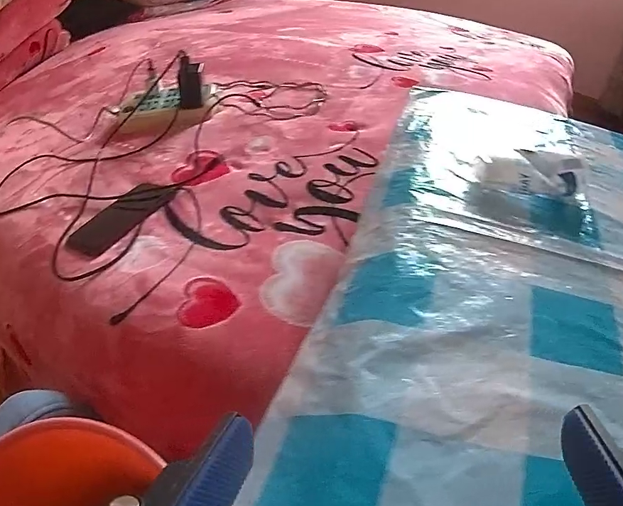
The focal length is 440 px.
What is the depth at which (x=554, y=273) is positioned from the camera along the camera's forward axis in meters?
0.238

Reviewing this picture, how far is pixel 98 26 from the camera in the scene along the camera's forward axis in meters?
1.428

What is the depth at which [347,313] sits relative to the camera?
0.237 m

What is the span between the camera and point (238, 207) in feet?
1.541

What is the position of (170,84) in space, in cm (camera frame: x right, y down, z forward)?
(-26.0, -29.5, 70.5)

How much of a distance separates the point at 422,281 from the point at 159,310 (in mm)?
217

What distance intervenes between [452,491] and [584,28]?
106.67 inches

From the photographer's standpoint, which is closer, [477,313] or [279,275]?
[477,313]

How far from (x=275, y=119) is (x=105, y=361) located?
17.26 inches

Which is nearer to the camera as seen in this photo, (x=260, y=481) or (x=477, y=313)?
(x=260, y=481)

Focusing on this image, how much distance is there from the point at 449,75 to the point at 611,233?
62.8 centimetres

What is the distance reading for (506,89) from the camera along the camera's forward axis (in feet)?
2.467

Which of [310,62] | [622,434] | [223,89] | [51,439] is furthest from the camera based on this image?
[310,62]

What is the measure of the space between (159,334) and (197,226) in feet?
0.478

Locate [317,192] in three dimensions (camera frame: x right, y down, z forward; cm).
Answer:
(0.6, -6.6, 48.0)

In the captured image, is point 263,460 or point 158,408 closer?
point 263,460

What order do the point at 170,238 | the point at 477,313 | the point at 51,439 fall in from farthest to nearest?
the point at 170,238
the point at 51,439
the point at 477,313

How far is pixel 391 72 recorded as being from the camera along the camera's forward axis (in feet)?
2.628

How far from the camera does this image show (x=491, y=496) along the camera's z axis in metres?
0.140

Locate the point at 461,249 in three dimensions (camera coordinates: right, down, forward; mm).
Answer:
(92, -3, 257)

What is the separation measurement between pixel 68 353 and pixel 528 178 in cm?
42.6

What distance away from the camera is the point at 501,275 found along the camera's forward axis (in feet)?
0.779

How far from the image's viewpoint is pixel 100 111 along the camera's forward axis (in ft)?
2.463
